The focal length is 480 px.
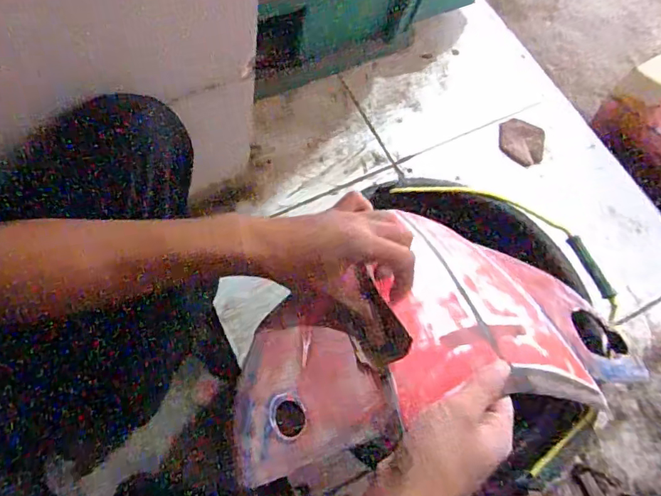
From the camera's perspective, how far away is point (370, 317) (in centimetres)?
39.8

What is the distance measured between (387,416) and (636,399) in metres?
0.643

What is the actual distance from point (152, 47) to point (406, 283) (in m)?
0.322

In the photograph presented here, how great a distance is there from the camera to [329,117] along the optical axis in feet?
2.883

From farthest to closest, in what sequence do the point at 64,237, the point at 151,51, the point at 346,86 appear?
the point at 346,86, the point at 151,51, the point at 64,237

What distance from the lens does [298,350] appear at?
38.9cm

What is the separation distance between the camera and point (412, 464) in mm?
360

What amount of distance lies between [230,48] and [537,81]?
0.778 meters

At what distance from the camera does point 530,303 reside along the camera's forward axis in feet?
1.575

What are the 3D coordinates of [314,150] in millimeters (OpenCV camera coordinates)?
(-31, -179, 864)

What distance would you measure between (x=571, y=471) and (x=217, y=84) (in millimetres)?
714

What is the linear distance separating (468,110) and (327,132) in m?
0.299

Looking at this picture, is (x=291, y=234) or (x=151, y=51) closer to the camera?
(x=291, y=234)

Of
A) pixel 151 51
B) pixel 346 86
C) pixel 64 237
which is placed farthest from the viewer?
pixel 346 86

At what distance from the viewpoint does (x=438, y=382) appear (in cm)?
38.9

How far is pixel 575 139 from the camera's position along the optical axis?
3.209 feet

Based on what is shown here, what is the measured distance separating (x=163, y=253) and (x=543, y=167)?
0.778 meters

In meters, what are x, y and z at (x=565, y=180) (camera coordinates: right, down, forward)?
(0.418, -0.128, 0.930)

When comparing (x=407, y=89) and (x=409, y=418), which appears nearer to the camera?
(x=409, y=418)

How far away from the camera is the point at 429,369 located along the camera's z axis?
393 mm

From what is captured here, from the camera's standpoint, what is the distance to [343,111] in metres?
0.888

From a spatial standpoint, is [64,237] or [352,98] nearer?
[64,237]

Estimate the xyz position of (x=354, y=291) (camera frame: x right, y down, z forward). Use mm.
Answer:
(17, 34, 399)
